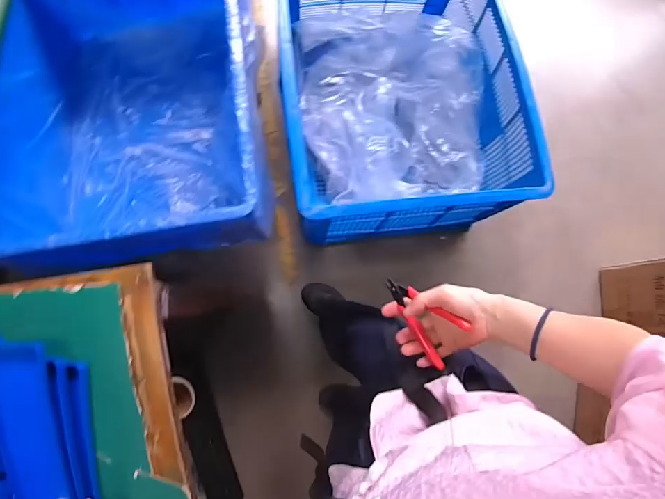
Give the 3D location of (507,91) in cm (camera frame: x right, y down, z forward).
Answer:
(44.5, -39.4, 95.9)

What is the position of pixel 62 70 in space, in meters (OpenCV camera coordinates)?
(-0.665, -0.450, 0.837)

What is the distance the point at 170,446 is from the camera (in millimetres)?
493

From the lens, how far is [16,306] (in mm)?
489

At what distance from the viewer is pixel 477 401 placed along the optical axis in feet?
1.29

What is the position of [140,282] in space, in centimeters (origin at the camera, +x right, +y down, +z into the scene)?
(-25.1, 4.3, 51.9)

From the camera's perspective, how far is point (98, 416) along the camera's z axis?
48.6 centimetres

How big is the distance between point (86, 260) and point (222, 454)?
27.15 inches

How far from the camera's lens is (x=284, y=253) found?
1.28 metres

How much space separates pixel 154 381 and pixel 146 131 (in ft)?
2.26

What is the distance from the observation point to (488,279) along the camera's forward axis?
130.5cm

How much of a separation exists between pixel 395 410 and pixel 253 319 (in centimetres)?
85.2

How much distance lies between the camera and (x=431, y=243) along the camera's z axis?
4.227ft

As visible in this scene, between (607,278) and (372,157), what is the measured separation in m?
0.91

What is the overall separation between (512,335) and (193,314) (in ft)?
3.16

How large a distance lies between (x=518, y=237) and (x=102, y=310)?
1.22 m

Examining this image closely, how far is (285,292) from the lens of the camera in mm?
1276

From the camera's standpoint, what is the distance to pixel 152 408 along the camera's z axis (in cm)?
50.0
